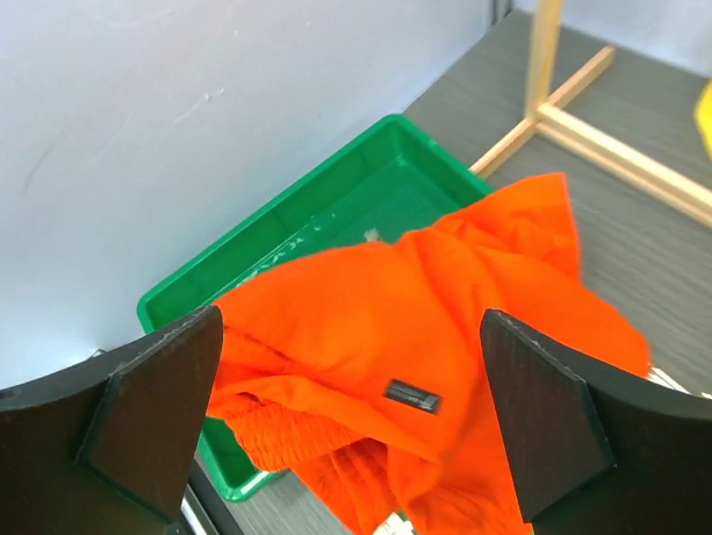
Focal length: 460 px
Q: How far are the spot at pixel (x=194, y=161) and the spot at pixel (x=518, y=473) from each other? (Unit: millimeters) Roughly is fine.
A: 453 millimetres
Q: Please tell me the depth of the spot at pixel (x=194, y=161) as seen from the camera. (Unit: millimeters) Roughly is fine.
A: 480 millimetres
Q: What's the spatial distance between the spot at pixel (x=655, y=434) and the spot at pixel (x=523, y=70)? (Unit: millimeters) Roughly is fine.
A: 625 millimetres
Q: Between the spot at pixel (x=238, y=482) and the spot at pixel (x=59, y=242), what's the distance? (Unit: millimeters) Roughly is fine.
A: 283 millimetres
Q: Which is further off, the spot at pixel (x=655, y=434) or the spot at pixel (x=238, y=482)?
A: the spot at pixel (x=238, y=482)
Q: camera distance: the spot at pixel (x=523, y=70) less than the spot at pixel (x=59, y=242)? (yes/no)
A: no
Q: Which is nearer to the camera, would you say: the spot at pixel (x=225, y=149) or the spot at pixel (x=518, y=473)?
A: the spot at pixel (x=518, y=473)
